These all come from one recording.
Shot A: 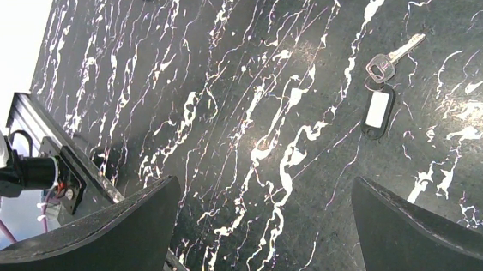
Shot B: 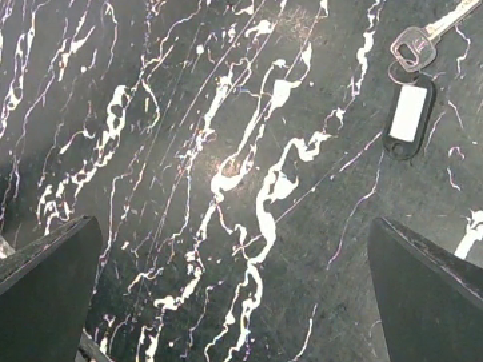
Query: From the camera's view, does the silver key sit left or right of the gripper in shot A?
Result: Right.
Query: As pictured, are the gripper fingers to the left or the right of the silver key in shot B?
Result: Left.
